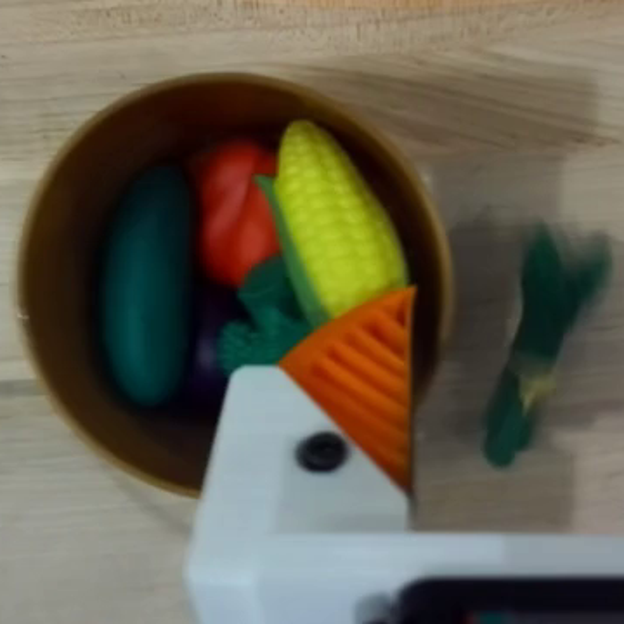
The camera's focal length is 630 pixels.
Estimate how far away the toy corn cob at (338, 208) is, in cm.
19.8
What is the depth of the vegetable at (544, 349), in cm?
28.5
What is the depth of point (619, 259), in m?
0.29
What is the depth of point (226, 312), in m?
0.22
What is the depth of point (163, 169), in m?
0.22
